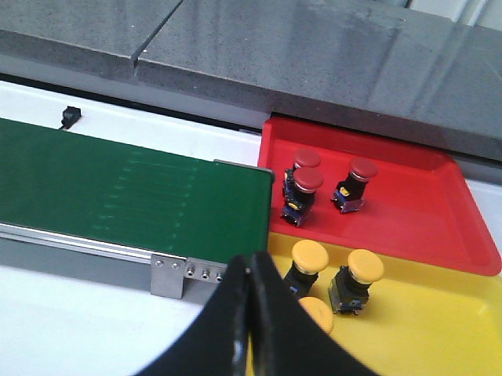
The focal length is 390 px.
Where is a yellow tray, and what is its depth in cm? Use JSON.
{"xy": [429, 321], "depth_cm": 44.4}
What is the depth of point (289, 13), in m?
0.87
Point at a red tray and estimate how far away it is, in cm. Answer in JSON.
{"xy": [419, 215], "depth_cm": 57.6}
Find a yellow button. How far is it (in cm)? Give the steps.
Pixel: (311, 258)
Edges: (292, 256), (328, 256)
Size in the image = 328 - 292 = 36 px
Actual size: about 3.7 cm
Distance = focal length * actual size / size in the image = 390 * 3.7 / 36 = 40.1 cm
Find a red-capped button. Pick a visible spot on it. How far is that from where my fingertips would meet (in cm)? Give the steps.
Where the fingertips would meet: at (258, 284), depth: about 11.7 cm
Red-capped button: at (309, 179), depth: about 47.8 cm
Ahead = object depth - fingertip depth = 47.8 - 11.7 = 36.1 cm
Right of the fingertips: about 7.2 cm
Down from the fingertips: about -3.1 cm
Distance = sqrt(ahead^2 + right^2 + down^2) = sqrt(36.1^2 + 7.2^2 + (-3.1)^2) = 36.9 cm
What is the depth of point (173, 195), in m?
0.43
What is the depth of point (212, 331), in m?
0.07
